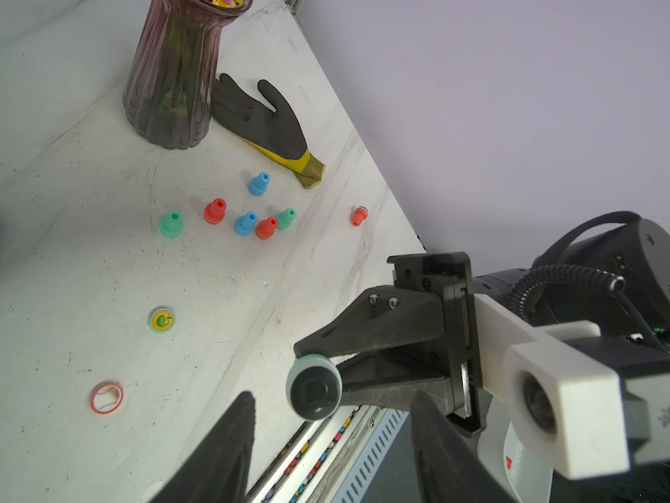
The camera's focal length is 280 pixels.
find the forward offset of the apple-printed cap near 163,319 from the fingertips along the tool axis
Moving straight along its axis, the tool tip reaches the level of the apple-printed cap near 163,319 after 0.202 metres.

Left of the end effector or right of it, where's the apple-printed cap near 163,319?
To reach the apple-printed cap near 163,319, the hand has to go left.

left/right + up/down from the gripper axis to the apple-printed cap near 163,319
The alignment correction needed for the apple-printed cap near 163,319 in the gripper frame is 0.205 metres left and 0.136 metres down.

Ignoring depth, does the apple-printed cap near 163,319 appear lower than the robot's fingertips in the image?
No.

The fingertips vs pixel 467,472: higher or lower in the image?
In the image, the fingertips appear higher than pixel 467,472.

